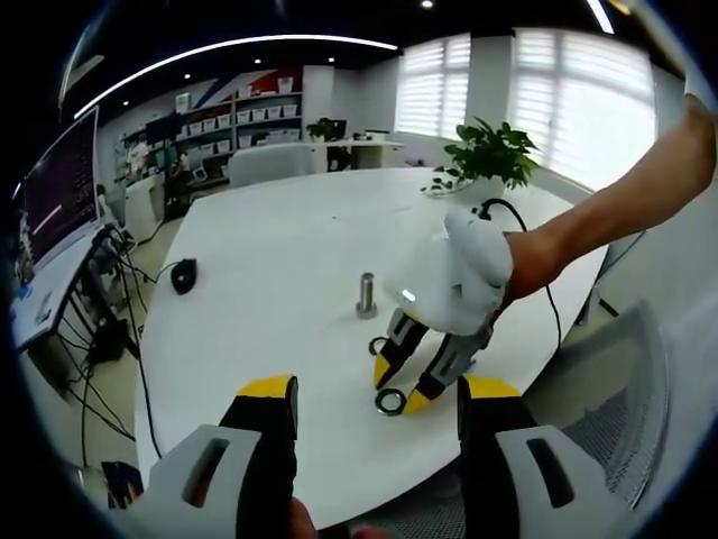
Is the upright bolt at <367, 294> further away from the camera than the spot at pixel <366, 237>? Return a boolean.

False

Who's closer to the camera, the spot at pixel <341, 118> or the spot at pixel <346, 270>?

The spot at pixel <346, 270>.

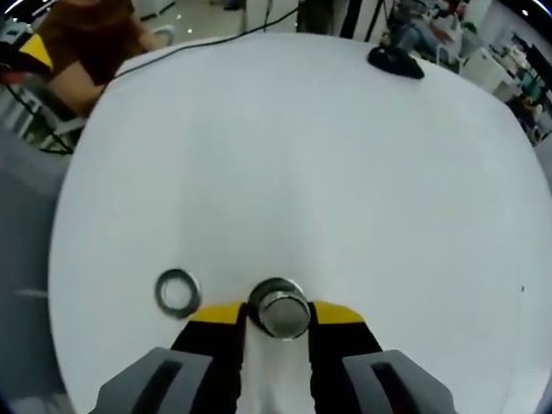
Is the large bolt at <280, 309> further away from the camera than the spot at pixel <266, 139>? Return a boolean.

False

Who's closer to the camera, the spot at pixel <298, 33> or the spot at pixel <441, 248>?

The spot at pixel <441, 248>.

